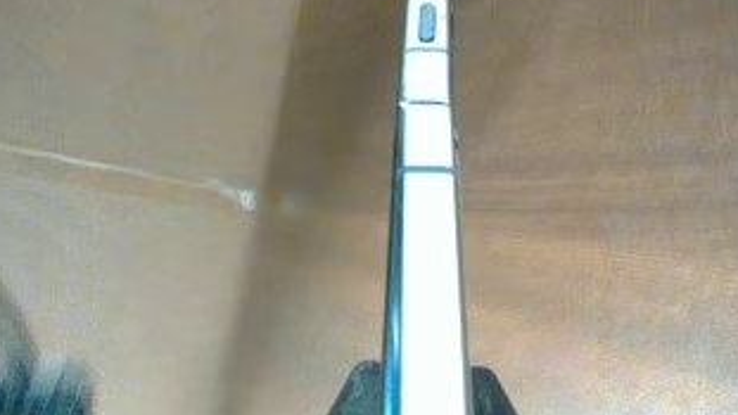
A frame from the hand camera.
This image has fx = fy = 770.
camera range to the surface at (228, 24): 88.0 centimetres
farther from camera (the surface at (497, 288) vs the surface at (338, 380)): the surface at (338, 380)
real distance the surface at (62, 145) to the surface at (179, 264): 17.2 centimetres
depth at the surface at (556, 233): 41.0 centimetres
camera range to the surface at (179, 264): 86.4 centimetres
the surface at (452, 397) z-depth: 7.5 centimetres
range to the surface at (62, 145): 82.0 centimetres
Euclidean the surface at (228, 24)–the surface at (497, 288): 55.1 centimetres
